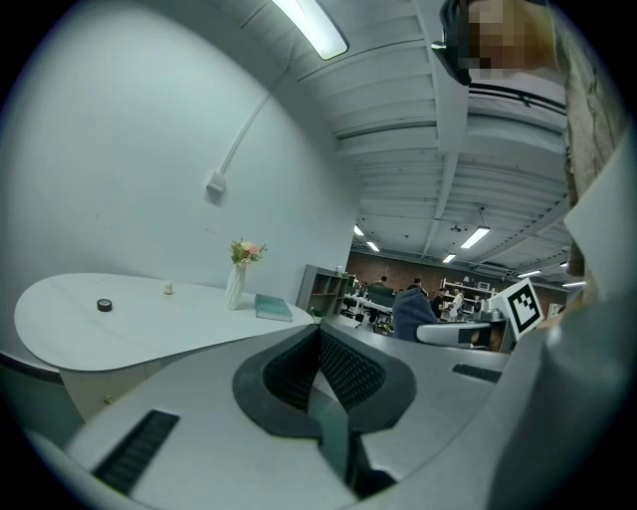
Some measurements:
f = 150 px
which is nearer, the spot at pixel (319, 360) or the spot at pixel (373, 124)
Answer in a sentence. Comparing the spot at pixel (319, 360) and the spot at pixel (373, 124), the smaller distance from the camera belongs to the spot at pixel (319, 360).
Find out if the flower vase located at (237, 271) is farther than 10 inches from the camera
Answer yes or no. Yes
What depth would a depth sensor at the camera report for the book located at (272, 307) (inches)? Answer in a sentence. From the viewpoint of this photo, the book located at (272, 307) is 26.8 inches away.
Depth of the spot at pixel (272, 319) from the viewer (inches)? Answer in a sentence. From the look of it, the spot at pixel (272, 319) is 24.0 inches from the camera.
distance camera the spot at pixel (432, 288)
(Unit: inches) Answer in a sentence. The spot at pixel (432, 288) lies at roughly 175.8 inches from the camera.
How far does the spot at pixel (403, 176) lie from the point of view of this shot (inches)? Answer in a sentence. The distance from the camera to the spot at pixel (403, 176) is 75.2 inches.
